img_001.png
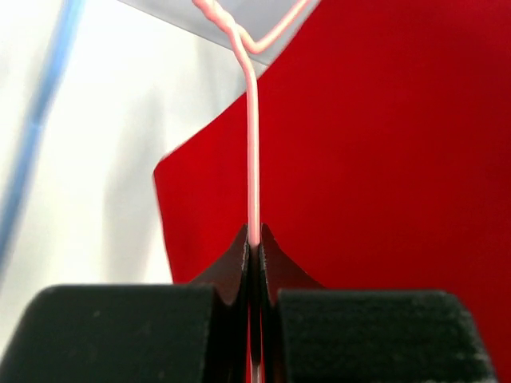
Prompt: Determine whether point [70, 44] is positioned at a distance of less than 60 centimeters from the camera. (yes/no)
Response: Yes.

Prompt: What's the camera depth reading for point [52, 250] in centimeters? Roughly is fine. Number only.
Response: 35

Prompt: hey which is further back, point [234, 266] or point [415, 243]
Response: point [415, 243]

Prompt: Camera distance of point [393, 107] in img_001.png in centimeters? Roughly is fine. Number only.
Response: 17

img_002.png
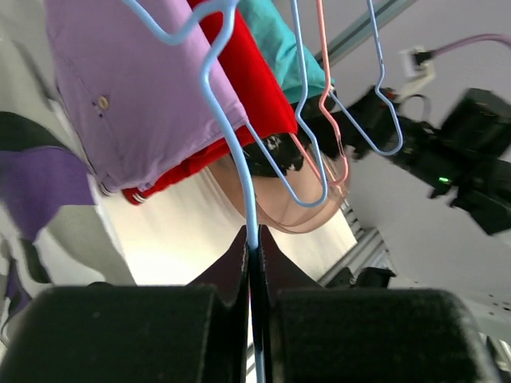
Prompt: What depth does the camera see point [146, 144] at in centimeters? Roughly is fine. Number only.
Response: 35

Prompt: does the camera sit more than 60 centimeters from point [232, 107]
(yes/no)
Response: No.

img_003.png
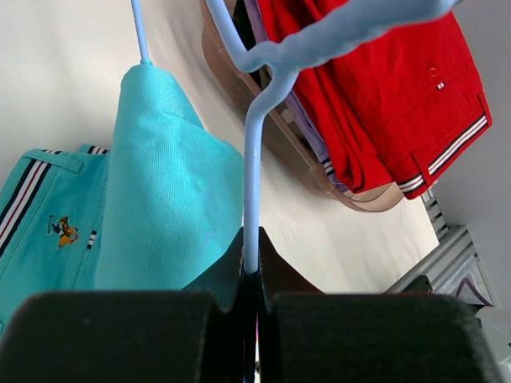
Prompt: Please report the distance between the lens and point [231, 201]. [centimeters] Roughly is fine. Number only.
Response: 21

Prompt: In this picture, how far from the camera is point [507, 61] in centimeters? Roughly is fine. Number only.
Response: 58

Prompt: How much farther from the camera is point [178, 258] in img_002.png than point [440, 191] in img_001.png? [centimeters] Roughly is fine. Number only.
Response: 35

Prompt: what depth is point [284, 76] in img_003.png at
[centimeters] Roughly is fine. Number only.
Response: 9

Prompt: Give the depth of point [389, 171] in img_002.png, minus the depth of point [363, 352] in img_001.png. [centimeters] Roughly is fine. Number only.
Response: 77

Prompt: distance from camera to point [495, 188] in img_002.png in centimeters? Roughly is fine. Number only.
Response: 35

